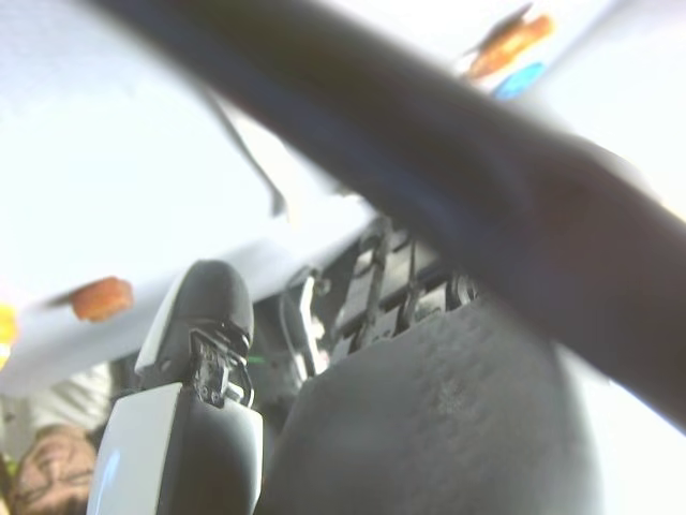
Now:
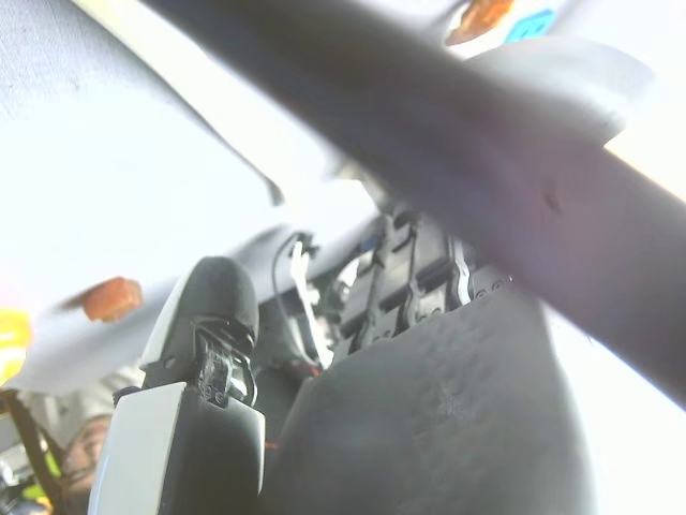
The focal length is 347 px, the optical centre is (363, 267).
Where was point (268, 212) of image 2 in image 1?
[268, 221]
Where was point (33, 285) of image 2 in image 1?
[28, 280]
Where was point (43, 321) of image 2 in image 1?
[28, 317]
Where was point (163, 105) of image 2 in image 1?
[201, 117]
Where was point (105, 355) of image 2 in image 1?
[74, 356]
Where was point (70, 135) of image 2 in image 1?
[109, 138]
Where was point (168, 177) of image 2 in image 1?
[186, 183]
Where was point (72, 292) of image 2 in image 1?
[60, 289]
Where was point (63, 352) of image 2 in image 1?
[35, 351]
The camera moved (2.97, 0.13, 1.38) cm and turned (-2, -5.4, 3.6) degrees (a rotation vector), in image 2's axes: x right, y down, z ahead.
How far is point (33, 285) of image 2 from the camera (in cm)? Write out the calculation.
Same point in image 1: (28, 280)
Lens distortion: too large to triangulate
Depth by eye ≈ 26.0 cm
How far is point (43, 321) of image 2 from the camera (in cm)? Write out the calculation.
Same point in image 1: (28, 317)
Lens distortion: too large to triangulate
Depth by eye ≈ 31.7 cm
